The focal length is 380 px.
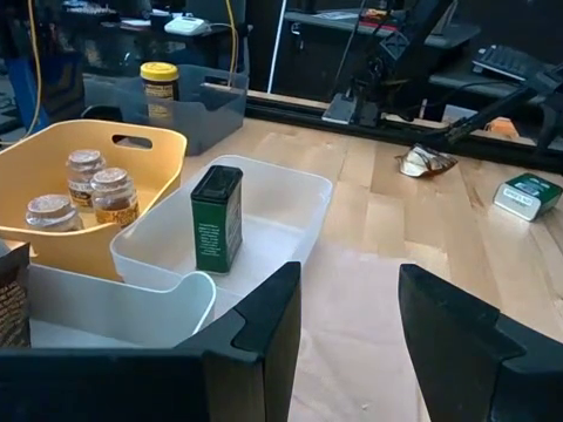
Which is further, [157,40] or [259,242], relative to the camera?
[157,40]

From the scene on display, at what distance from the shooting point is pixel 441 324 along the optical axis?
7.4 centimetres

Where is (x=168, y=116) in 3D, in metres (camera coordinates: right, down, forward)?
(-0.157, -0.132, 0.541)

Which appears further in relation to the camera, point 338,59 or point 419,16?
point 338,59

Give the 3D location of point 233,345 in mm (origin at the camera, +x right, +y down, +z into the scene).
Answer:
(-8, 22, 61)

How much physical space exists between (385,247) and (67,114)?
294.0 centimetres

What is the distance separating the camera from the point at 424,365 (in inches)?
3.31

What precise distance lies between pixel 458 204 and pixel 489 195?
0.238 ft

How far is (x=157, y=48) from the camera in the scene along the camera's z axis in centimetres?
214.5

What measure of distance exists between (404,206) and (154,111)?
1.211ft

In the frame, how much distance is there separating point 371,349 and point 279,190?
19.3 centimetres

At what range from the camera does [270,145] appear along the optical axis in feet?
2.054

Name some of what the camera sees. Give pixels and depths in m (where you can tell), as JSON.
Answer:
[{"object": "upright green box", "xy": [217, 219], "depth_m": 0.317}, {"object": "small green tin", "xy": [528, 194], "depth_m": 0.483}, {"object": "clear tray", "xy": [300, 194]}]

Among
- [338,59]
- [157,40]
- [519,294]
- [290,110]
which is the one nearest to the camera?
[519,294]

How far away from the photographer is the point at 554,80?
457 mm

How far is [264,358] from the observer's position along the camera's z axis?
0.200 ft

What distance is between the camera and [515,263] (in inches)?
16.01

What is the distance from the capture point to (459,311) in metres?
0.072
